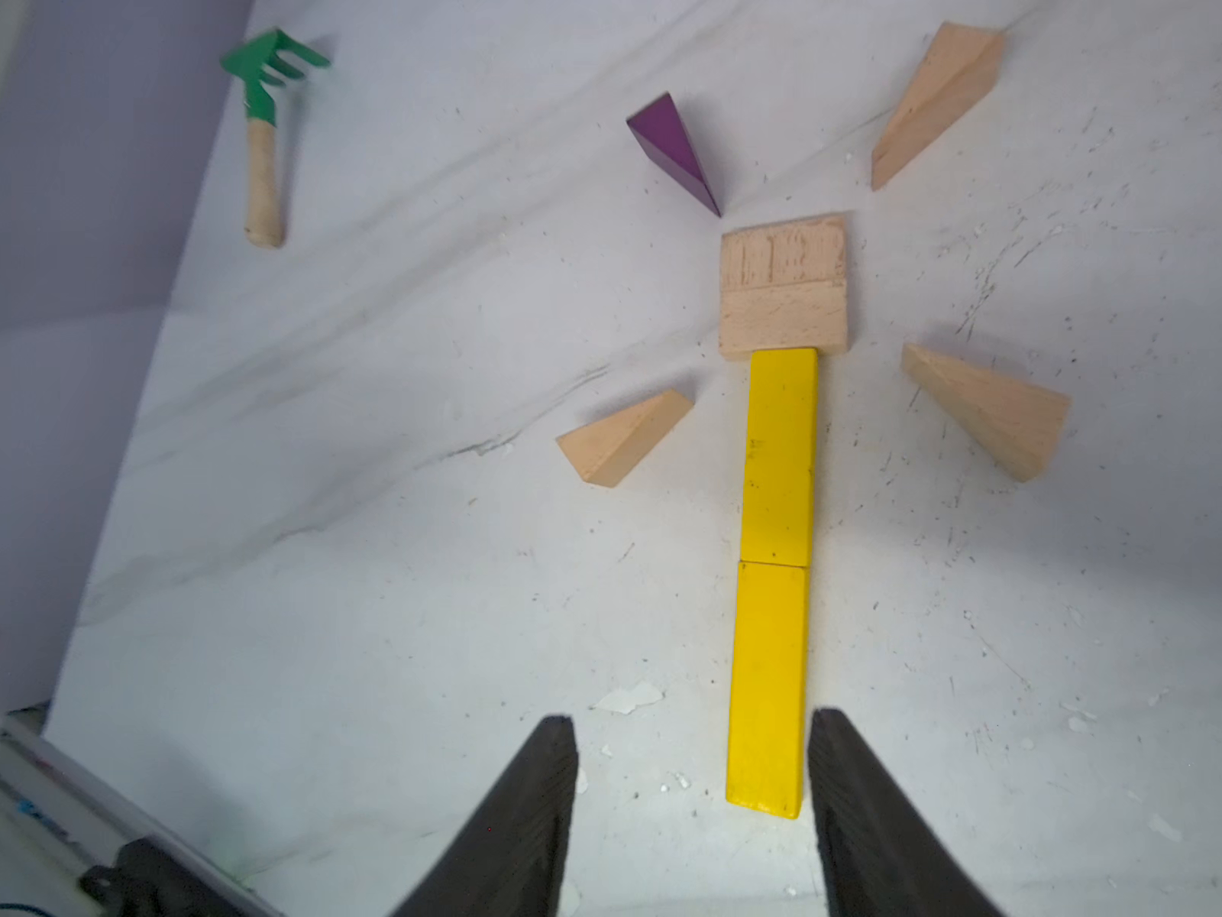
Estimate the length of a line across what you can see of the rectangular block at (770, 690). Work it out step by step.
Physical span ≈ 3.1 cm
Edges: (731, 688), (804, 692)
Span in the image = √((804 - 731)² + (692 - 688)²) = 73 px
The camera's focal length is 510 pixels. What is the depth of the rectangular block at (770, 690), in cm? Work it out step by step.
Distance = focal length · physical span / span in the image = 510 · 3.1 / 73 = 21.7 cm
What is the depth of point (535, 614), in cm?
27.7
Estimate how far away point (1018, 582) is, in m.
0.205
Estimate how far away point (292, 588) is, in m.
0.344
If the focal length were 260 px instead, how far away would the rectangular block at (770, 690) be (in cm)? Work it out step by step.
Distance = focal length · physical span / span in the image = 260 · 3.1 / 73 = 11.0 cm
